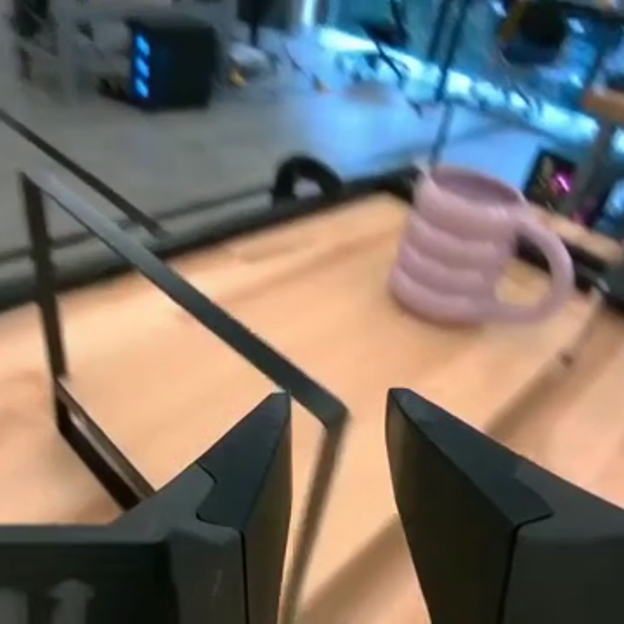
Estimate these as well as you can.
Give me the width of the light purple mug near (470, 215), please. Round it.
13 centimetres.

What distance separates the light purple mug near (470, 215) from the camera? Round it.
41 centimetres.

